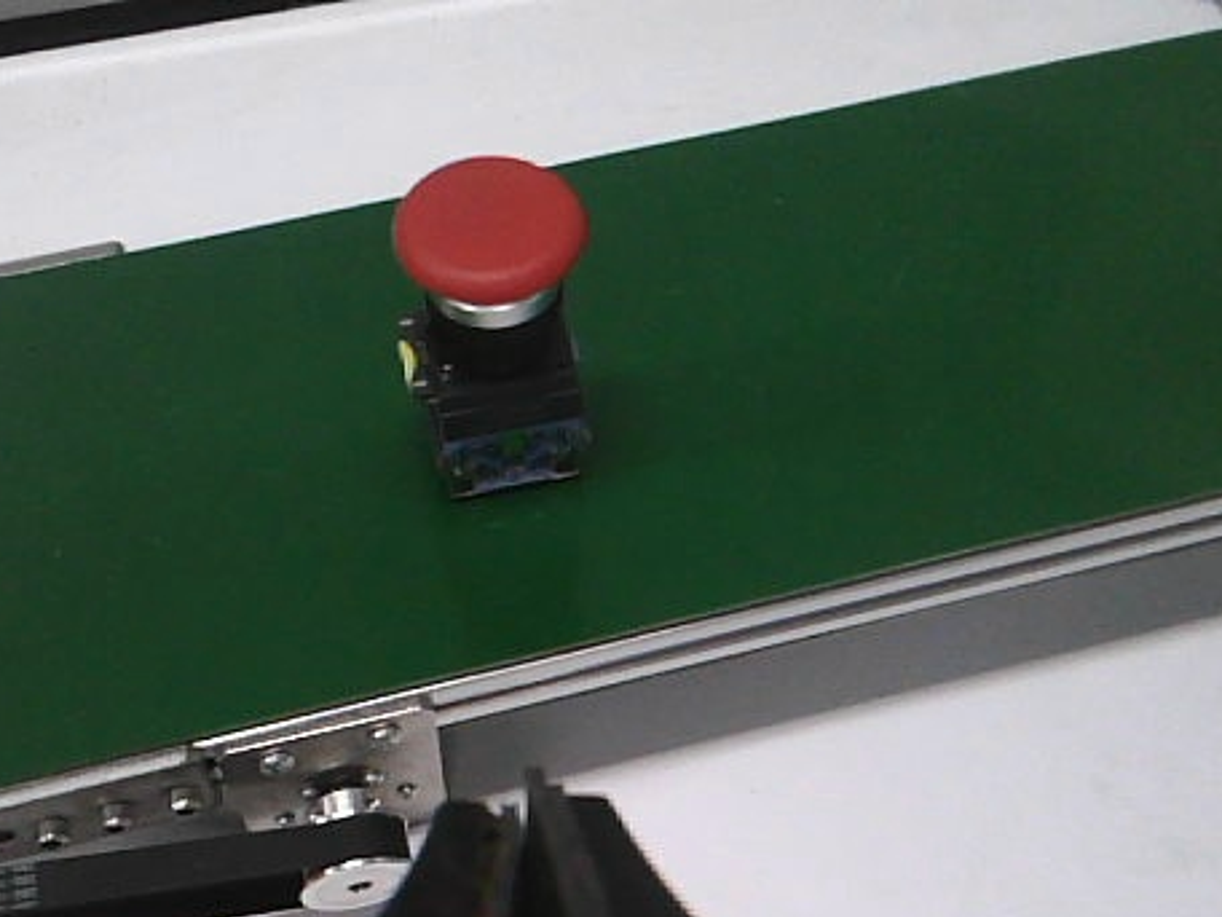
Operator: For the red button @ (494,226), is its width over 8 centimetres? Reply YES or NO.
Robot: NO
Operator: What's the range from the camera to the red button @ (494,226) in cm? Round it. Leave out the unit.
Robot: 26
